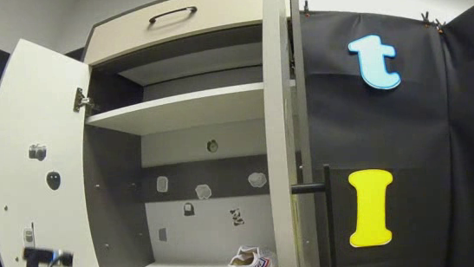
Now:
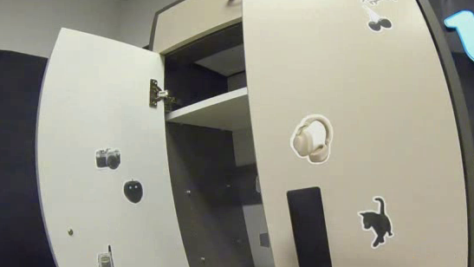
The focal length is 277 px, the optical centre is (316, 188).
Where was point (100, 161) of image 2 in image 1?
[32, 153]
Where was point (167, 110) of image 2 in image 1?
[87, 115]
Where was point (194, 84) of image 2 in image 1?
[114, 92]
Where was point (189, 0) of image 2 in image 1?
[120, 19]
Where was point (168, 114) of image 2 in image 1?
[87, 118]
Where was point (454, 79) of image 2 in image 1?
[303, 102]
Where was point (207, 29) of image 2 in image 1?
[131, 47]
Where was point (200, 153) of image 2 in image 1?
[112, 153]
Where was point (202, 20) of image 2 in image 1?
[127, 41]
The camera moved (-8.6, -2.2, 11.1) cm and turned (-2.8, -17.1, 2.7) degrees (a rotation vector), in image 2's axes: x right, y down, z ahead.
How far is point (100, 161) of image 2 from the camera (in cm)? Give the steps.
Same point in image 1: (32, 153)
Lens distortion: too large to triangulate
Depth by eye ≈ 30.6 cm
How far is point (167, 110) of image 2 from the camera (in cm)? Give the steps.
Same point in image 1: (87, 115)
Lens distortion: too large to triangulate
Depth by eye ≈ 45.9 cm
